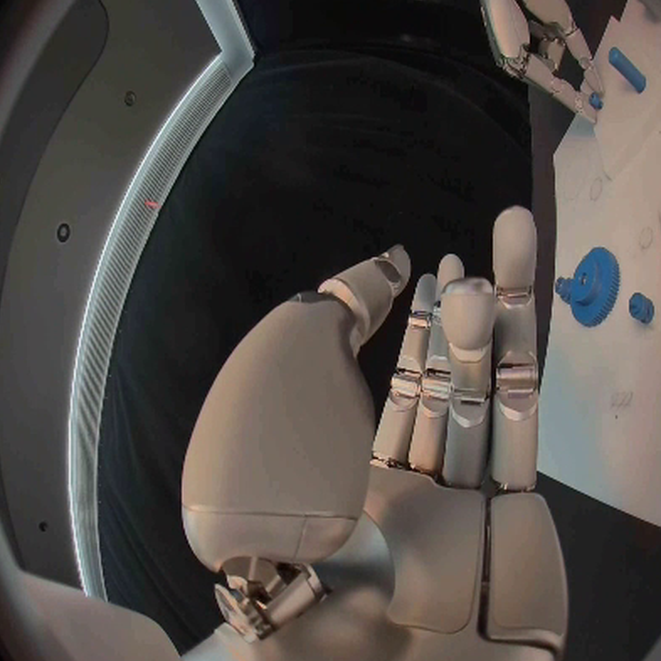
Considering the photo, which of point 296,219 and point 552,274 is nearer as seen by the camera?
point 552,274

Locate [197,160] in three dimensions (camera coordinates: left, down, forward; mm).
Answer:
(684, -670, 936)

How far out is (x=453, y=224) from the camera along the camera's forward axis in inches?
22.07

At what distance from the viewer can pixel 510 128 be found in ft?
1.798

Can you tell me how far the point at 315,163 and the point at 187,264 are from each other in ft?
1.894

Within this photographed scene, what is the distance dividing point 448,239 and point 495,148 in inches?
15.03

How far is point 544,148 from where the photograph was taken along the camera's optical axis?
0.299 m

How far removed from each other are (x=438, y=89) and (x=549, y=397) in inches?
38.34

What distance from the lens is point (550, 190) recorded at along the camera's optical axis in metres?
0.254

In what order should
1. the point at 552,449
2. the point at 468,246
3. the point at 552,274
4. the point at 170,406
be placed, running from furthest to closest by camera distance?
the point at 170,406
the point at 468,246
the point at 552,274
the point at 552,449

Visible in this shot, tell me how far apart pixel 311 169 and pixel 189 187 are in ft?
2.129

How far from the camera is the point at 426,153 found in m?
0.617

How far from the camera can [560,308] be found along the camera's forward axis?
188 mm

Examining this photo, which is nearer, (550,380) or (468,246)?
(550,380)

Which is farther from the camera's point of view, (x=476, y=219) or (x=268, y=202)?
(x=268, y=202)

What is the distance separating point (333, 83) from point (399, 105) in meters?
0.325

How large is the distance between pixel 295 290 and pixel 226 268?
0.943 feet

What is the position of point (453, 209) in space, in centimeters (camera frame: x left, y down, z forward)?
(-34.9, -28.8, 56.7)

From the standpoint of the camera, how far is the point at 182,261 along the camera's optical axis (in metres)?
0.826

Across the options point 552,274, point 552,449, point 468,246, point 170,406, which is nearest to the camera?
point 552,449

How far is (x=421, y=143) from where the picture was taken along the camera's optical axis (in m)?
0.627

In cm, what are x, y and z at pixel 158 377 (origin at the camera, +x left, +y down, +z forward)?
(68.9, 14.4, 77.5)

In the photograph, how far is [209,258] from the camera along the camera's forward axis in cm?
77.8
